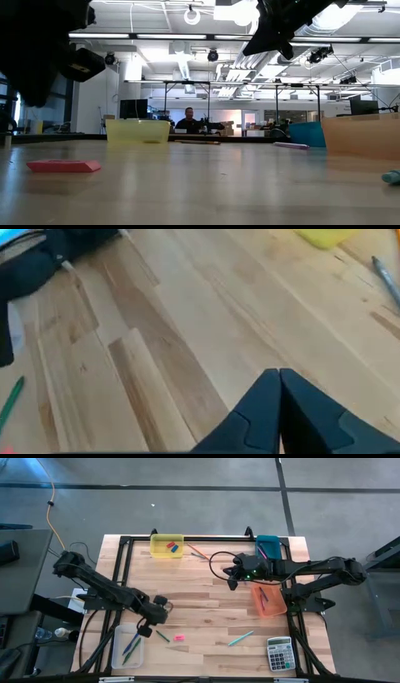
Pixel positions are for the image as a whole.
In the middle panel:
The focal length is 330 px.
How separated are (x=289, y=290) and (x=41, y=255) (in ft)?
1.40

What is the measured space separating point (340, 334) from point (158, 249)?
31.6 centimetres

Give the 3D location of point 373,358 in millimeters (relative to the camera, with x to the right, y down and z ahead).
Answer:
(170, 17, 309)

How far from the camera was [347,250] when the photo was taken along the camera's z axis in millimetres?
390

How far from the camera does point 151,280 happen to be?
49.4 centimetres

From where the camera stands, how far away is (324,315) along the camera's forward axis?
355 millimetres

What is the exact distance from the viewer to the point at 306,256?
0.41 metres

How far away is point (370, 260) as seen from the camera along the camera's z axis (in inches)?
14.56

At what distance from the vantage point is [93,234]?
57.6 cm

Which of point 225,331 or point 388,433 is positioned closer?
point 388,433

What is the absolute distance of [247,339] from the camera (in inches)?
14.87

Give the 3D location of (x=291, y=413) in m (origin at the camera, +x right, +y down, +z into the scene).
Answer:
(0.023, 0.018, 0.083)

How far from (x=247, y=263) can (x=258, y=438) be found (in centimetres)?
40.3

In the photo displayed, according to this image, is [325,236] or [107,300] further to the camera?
[107,300]

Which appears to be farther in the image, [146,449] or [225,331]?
[225,331]

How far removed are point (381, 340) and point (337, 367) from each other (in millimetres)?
53

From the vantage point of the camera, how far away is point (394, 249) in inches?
14.36
